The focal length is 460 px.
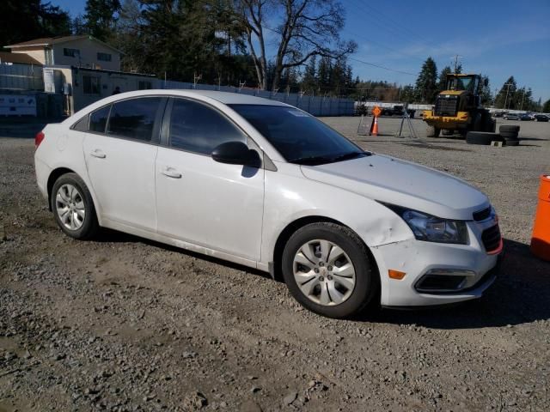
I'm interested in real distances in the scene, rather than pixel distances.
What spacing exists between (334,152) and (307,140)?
0.92 feet

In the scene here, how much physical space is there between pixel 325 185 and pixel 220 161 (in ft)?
2.86

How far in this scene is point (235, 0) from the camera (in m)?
50.3

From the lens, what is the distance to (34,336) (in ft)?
9.95

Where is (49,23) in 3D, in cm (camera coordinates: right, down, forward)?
(-2754, -2230, 5597)

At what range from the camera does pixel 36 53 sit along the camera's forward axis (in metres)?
43.3

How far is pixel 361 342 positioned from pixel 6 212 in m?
4.80

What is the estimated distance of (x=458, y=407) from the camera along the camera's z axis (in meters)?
2.54

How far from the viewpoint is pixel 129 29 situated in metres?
57.4

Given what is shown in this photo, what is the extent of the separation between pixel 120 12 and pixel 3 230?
62.1m

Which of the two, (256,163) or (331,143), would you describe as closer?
(256,163)

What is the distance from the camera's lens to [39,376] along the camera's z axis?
2.62m

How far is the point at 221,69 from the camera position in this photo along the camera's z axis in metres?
61.6

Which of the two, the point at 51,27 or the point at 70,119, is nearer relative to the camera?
the point at 70,119

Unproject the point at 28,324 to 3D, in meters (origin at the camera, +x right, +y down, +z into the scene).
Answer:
(-1.71, 0.82, 3.19)

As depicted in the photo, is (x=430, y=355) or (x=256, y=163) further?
(x=256, y=163)

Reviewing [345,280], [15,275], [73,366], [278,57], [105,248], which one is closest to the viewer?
[73,366]

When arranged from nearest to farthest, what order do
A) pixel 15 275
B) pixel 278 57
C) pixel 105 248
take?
pixel 15 275, pixel 105 248, pixel 278 57

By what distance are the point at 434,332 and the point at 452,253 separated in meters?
0.63

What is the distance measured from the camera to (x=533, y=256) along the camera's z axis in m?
5.06

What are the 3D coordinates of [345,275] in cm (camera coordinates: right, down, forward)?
(51, 50, 331)

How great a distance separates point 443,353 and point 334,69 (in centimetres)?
5678

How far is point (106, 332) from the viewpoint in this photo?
313 cm
